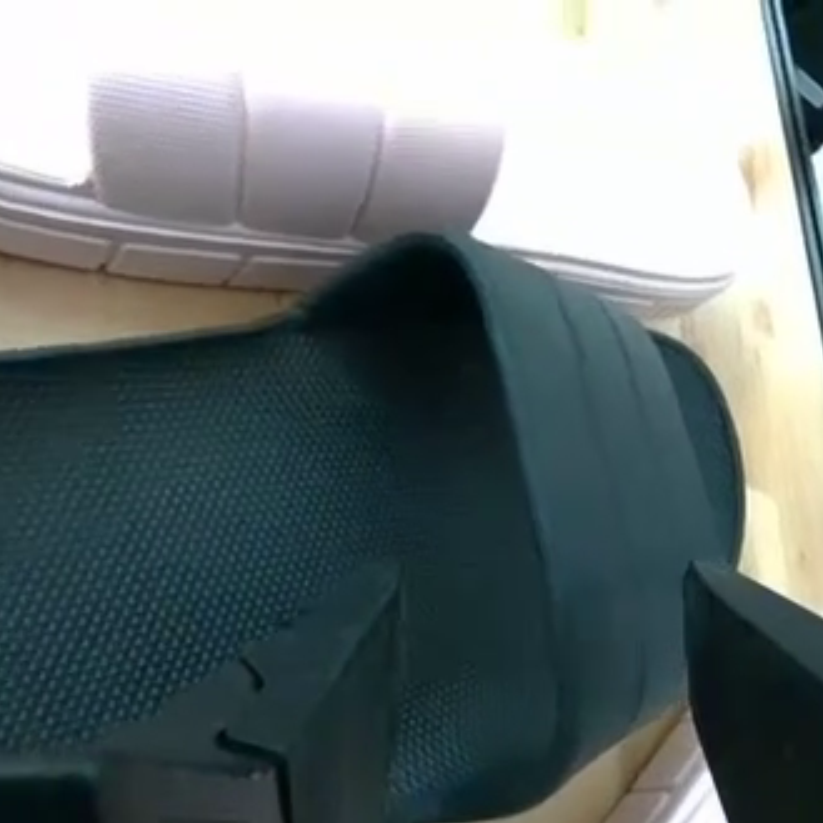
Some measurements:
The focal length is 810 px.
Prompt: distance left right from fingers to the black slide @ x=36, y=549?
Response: It comes to 7.2 centimetres left.

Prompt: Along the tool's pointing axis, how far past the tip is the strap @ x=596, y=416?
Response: 4.1 centimetres from the fingertips.

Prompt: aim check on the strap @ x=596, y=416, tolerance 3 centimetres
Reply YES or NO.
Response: YES.

